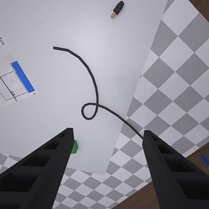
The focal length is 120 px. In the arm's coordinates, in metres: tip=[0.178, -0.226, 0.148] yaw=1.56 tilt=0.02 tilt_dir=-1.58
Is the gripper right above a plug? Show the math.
Plug: at (117, 9)
Spot straight below the gripper: (110, 82)
Offset right in the image ≈ 0.008 m
Offset up in the image ≈ 0.141 m
Image right, in the arm's axes = (cos(yaw), sin(yaw)) = (cos(1.56), sin(1.56)) = (0.011, 1.000)
Image up, in the arm's axes = (-sin(yaw), cos(yaw)) = (-1.000, 0.011)
Move = offset right · image right + offset up · image up = 0.008 · (0.011, 1.000) + 0.141 · (-1.000, 0.011) = (-0.141, 0.010) m
Goal = tip + move = (0.178, -0.226) + (-0.141, 0.010) = (0.037, -0.216) m
Length of the move = √((-0.141)² + 0.010²) = 0.141 m
Lined up (within 0.02 m)? 0.141 ≥ 0.02, so no
